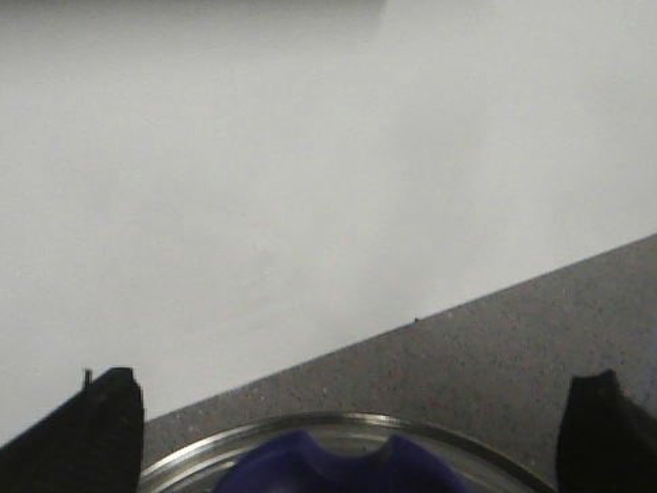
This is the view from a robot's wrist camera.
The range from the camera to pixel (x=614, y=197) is 24 in.
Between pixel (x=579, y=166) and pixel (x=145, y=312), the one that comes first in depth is pixel (x=145, y=312).
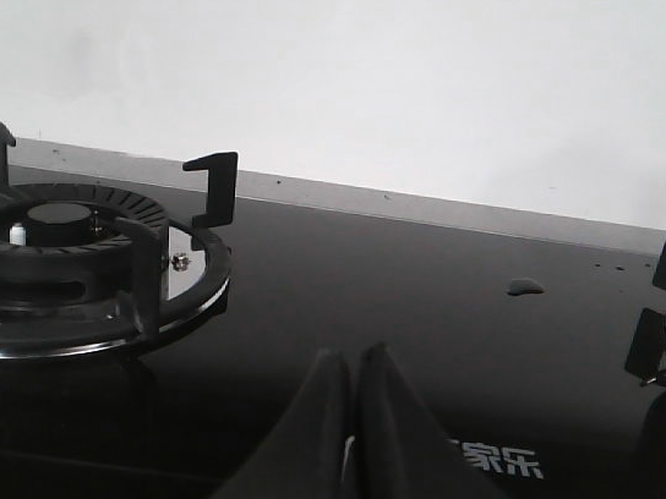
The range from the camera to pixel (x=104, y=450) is 9 in.
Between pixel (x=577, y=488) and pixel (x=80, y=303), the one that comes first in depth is pixel (x=577, y=488).
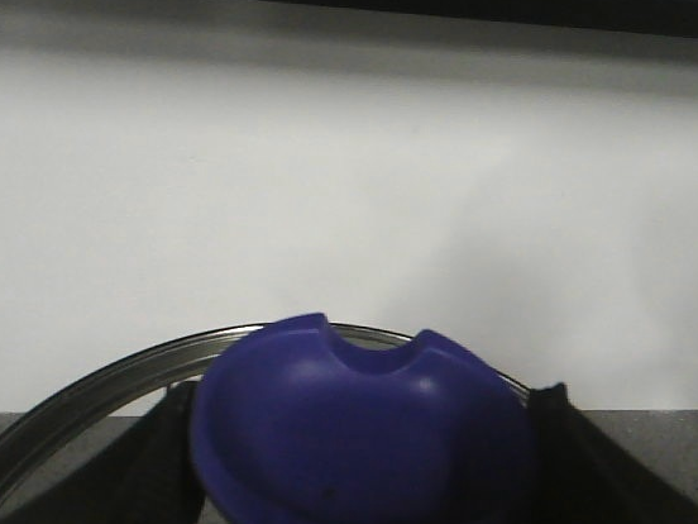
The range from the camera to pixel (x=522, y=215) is 16 in.
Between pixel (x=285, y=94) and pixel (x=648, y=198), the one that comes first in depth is pixel (x=285, y=94).
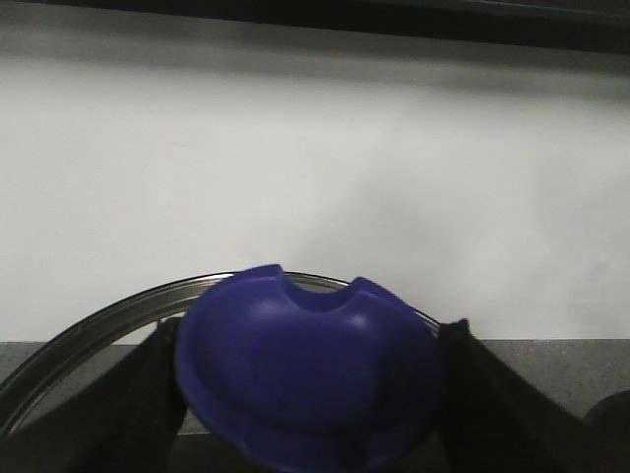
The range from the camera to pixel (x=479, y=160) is 16 in.
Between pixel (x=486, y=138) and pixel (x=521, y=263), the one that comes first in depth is pixel (x=486, y=138).
